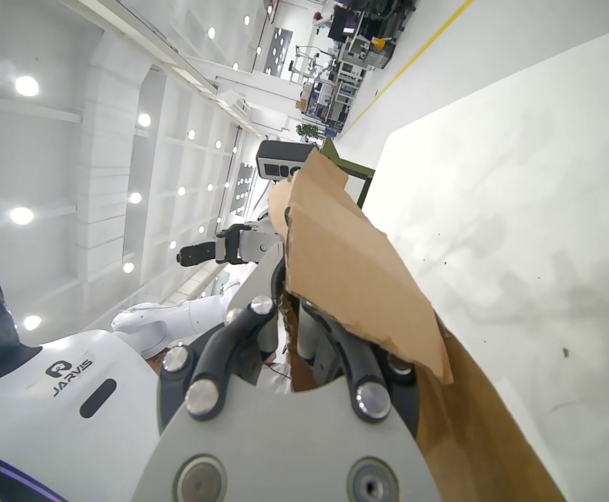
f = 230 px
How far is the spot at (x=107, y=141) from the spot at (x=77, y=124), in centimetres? 37.7 centimetres
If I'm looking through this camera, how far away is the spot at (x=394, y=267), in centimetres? 10.2 centimetres
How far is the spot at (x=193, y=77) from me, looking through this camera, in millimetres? 3216 millimetres
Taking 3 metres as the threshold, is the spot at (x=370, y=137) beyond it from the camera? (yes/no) no
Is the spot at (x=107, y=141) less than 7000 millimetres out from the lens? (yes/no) yes
